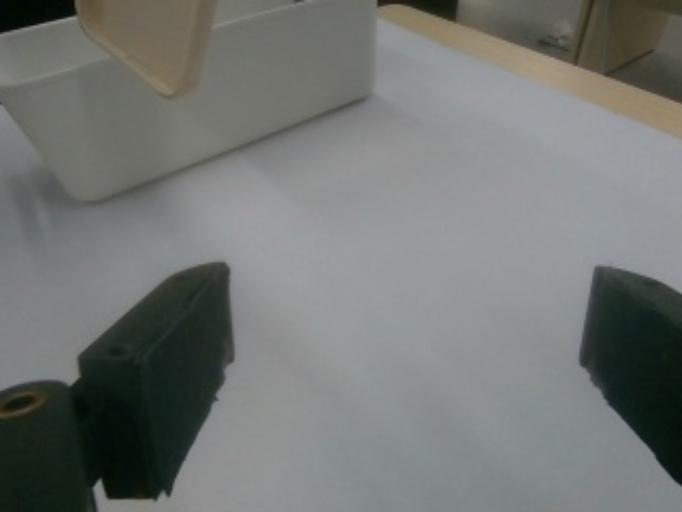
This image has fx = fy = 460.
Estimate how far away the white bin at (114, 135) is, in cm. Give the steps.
Real size ≈ 25.9 cm
Opposite edges: (11, 114), (372, 87)
Apparent size = √((372 − 11)² + (114 − 87)²) = 362 px
Depth = focal length × real size ÷ apparent size = 460 × 25.9 ÷ 362 = 32.9 cm
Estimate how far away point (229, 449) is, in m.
0.204
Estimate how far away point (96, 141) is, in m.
0.299
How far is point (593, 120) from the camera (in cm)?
36.7
